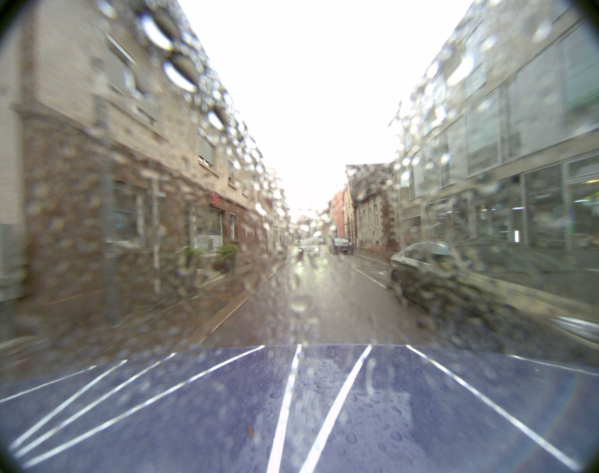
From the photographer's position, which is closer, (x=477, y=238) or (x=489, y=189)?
(x=489, y=189)

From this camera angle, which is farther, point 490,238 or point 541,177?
point 490,238

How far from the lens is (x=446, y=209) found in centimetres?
1003

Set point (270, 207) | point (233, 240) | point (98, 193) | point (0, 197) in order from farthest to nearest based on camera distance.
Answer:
point (270, 207), point (233, 240), point (98, 193), point (0, 197)

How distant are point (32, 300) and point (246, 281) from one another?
546cm

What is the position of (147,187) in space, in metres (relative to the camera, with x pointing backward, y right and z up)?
(-4.60, -3.35, 1.13)

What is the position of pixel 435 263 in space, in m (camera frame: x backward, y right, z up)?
(-4.07, 2.60, -0.47)

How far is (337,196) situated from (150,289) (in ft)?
131

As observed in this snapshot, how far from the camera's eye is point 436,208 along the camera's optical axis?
36.5ft

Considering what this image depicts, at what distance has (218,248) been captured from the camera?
31.3ft

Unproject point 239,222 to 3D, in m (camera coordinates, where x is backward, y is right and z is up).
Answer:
(-11.98, -3.45, 0.92)

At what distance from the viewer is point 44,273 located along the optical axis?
308cm

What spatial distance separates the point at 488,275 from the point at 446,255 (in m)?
1.29

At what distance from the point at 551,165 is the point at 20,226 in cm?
1107

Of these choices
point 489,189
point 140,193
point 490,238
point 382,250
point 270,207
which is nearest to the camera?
point 140,193

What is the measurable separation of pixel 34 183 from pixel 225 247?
703 cm

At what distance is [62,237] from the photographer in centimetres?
333

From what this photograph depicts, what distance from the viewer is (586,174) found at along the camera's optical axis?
199 inches

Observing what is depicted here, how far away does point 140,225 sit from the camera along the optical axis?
16.6ft

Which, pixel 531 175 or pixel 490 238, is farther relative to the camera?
pixel 490 238

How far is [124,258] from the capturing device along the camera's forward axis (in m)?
4.28

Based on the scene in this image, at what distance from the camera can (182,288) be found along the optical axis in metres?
5.20

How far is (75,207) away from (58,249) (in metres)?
0.75
